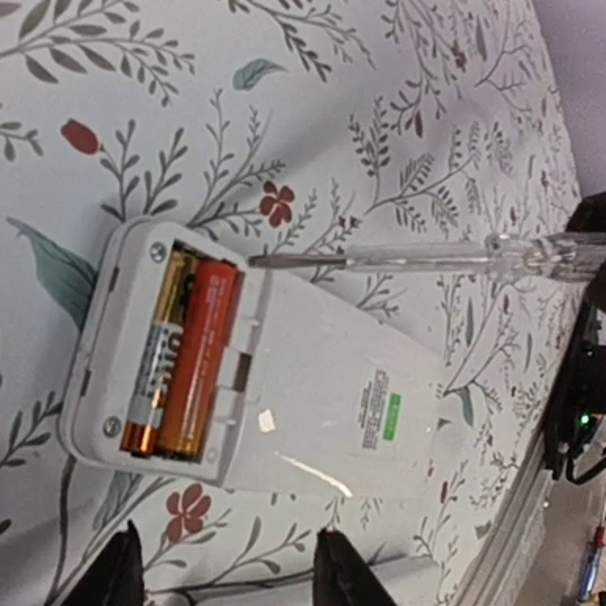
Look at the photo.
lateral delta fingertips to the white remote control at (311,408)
right 2.1 cm

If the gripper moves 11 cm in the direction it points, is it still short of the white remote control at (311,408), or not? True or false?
false

